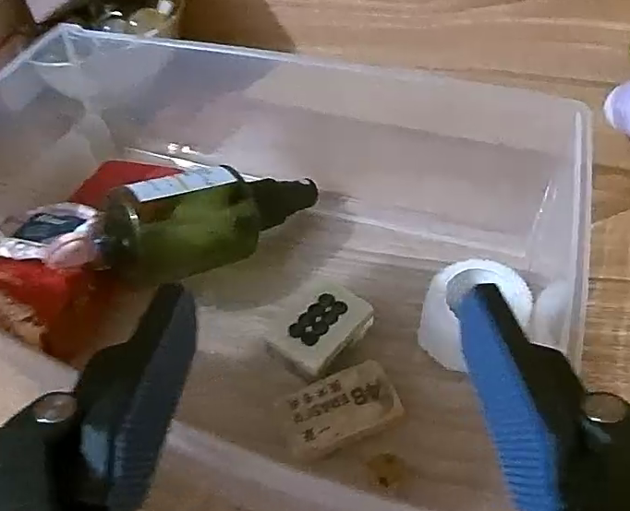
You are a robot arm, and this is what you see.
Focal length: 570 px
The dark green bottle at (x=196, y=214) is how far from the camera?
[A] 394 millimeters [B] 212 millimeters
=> [B] 212 millimeters
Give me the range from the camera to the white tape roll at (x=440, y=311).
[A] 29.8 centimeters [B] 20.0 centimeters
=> [B] 20.0 centimeters
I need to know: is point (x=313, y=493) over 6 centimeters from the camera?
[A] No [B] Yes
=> [B] Yes
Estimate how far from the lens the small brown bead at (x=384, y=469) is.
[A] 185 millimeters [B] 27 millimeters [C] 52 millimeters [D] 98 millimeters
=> [A] 185 millimeters
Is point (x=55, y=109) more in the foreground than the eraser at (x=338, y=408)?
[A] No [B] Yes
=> [A] No
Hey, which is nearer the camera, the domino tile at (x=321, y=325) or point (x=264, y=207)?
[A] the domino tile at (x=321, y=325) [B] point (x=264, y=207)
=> [A] the domino tile at (x=321, y=325)
